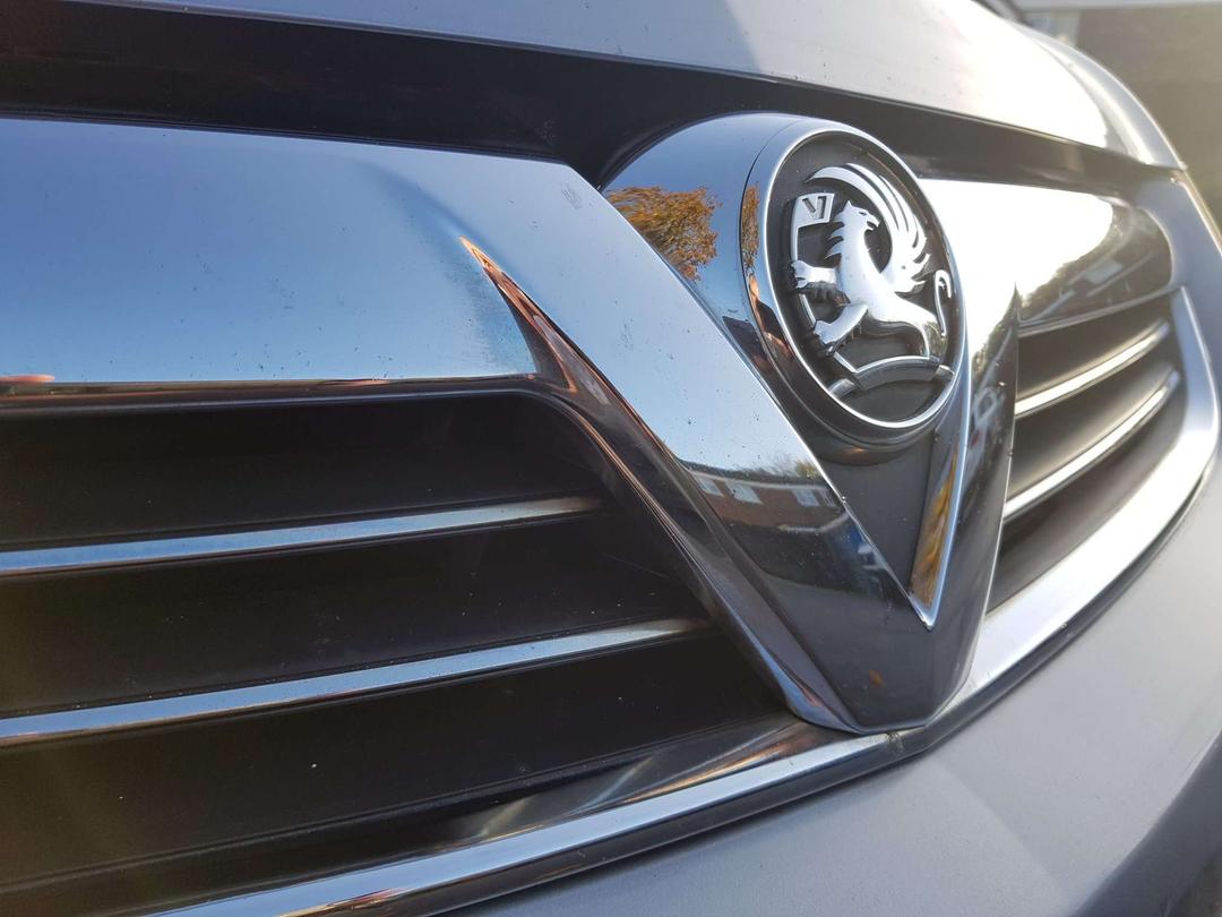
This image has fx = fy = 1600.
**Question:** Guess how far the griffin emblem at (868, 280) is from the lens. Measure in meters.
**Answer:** It's 0.504m away.

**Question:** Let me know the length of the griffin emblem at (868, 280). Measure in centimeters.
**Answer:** It comes to about 7.1cm.

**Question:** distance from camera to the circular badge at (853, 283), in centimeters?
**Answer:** Somewhere near 49.9cm.

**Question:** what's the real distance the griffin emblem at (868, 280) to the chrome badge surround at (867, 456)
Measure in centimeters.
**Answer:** Looks like 5.5cm.

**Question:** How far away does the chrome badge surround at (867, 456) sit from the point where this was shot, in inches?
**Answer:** Its depth is about 20.0in.

